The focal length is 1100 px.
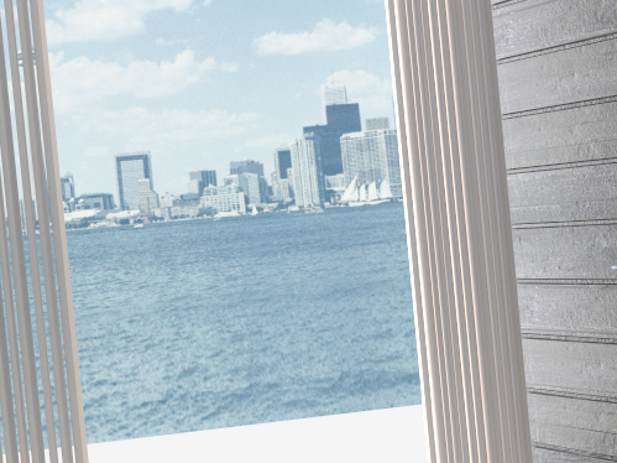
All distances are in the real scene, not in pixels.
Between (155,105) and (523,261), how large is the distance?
29.6 m

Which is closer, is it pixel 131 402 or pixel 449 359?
pixel 449 359

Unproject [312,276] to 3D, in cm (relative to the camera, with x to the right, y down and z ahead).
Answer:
(12, 130, 3174)

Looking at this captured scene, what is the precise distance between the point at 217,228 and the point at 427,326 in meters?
28.8

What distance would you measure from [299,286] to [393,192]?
3.83m

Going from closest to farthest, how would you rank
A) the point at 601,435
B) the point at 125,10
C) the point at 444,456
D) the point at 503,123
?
the point at 601,435
the point at 503,123
the point at 444,456
the point at 125,10

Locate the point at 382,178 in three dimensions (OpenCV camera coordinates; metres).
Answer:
(2.15, -1.53, 31.73)

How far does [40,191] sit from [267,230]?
29.3m

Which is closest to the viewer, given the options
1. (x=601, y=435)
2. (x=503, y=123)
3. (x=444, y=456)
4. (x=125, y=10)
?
(x=601, y=435)

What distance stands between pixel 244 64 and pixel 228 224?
4.57 meters

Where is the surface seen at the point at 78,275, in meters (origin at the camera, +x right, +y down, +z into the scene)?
(-6.39, 1.22, 31.52)

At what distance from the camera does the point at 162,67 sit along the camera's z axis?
31.5 metres

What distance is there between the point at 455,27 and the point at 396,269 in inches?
1139

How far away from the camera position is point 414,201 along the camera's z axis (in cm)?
297

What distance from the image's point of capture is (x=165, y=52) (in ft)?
103

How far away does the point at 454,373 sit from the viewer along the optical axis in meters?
2.97

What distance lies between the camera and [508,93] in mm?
2455

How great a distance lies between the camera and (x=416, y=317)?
2.94 meters

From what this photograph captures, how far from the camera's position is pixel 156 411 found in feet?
104

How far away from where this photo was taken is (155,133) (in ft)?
103

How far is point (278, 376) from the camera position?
3178 centimetres

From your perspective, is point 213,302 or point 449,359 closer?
point 449,359
